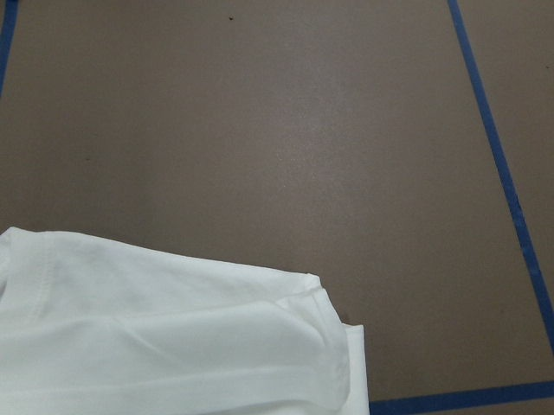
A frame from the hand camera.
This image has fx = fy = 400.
the surface at x=383, y=355 depth value:
263 millimetres
the surface at x=294, y=400 depth from viewpoint:
236 millimetres
front-most of the surface at x=269, y=87, the surface at x=35, y=174:
the surface at x=35, y=174
